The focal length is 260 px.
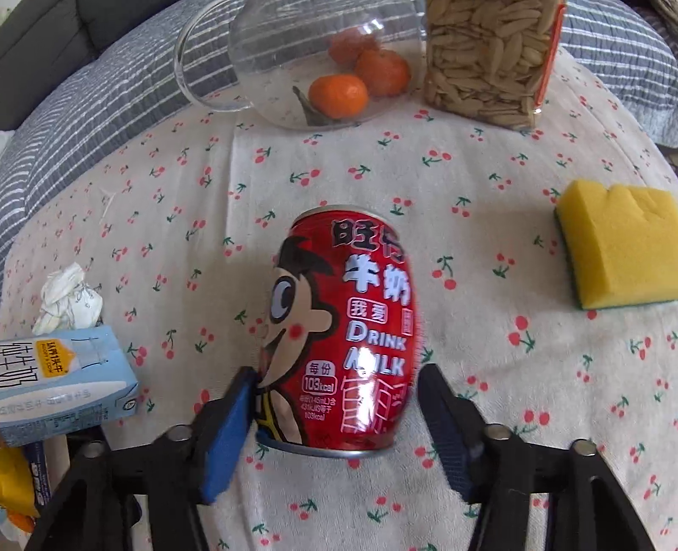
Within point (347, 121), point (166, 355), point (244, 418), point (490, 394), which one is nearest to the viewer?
point (244, 418)

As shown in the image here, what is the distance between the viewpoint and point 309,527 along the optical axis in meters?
0.10

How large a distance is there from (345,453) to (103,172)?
33.4 cm

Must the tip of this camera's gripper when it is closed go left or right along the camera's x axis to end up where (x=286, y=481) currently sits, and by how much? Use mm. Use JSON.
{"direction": "left", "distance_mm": 25}

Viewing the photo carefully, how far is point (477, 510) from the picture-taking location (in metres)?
0.10

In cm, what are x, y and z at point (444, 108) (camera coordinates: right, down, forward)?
(7.0, -11.8, 17.5)

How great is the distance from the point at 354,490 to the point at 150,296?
16.1cm

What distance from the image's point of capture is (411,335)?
103 millimetres

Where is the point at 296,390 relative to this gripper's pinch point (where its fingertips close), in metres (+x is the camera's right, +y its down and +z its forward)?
(-0.014, -0.004, -0.040)

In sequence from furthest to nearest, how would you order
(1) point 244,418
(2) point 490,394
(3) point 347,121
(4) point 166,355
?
(3) point 347,121 > (4) point 166,355 > (2) point 490,394 > (1) point 244,418

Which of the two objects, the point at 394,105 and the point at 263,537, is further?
the point at 394,105

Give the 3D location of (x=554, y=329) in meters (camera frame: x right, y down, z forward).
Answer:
(0.100, 0.021, 0.117)

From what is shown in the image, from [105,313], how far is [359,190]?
19.3cm

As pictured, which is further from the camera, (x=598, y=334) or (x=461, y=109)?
(x=461, y=109)

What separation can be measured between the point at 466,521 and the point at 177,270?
0.20m

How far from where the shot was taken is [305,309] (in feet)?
0.32

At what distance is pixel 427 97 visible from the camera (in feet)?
0.58

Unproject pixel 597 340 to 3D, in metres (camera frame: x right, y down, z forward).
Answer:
(0.125, 0.027, 0.108)

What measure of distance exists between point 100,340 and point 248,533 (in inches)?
5.15

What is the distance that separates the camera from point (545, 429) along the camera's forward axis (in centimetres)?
10.2

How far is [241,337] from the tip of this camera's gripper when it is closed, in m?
0.05

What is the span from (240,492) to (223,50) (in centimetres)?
34.5

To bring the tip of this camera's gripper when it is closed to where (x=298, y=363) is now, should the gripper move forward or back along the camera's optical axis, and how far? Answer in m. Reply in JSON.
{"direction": "back", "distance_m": 0.038}

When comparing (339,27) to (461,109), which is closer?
(339,27)

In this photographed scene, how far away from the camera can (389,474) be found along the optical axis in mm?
110

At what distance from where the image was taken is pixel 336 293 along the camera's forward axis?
96mm

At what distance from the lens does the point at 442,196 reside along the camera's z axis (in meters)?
0.15
